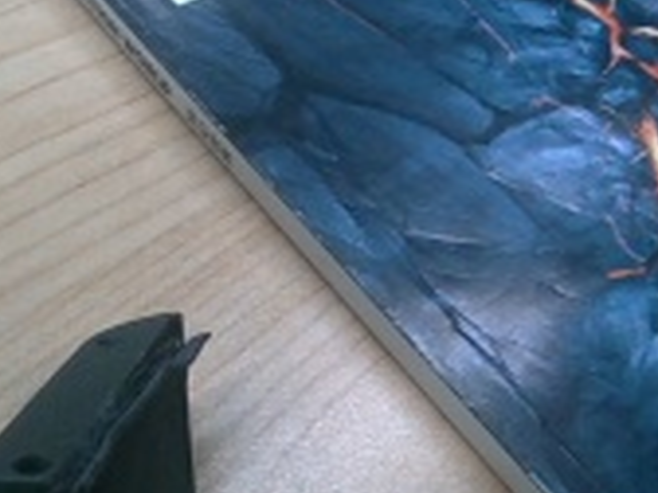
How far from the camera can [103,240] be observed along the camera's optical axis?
124mm

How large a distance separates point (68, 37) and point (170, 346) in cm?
7.1

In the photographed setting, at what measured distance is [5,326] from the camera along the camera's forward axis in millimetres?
115

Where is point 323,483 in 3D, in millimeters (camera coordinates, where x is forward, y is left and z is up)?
(106, 1, -30)

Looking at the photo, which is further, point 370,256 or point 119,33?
point 119,33

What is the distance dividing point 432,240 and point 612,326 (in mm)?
27

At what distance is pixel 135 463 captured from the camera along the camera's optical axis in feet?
0.247

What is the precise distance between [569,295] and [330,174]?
0.123ft

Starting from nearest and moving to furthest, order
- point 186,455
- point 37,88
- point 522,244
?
point 186,455, point 522,244, point 37,88

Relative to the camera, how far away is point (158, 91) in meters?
0.140

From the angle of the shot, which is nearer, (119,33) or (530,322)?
(530,322)

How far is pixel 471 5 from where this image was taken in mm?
145

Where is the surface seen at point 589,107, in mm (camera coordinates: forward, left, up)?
(134, -41, 21)

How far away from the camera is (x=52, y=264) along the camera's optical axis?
0.397 feet

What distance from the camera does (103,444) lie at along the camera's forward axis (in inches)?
2.79

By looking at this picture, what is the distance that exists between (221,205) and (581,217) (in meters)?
0.053

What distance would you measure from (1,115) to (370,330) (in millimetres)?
67

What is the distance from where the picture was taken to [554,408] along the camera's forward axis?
0.345ft

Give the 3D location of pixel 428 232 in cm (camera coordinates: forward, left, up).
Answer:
(11.9, -1.4, 0.2)

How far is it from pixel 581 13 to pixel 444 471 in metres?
0.083

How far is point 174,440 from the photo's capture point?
0.279 ft

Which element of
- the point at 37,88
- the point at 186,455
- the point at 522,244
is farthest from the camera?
the point at 37,88

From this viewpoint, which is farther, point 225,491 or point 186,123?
point 186,123
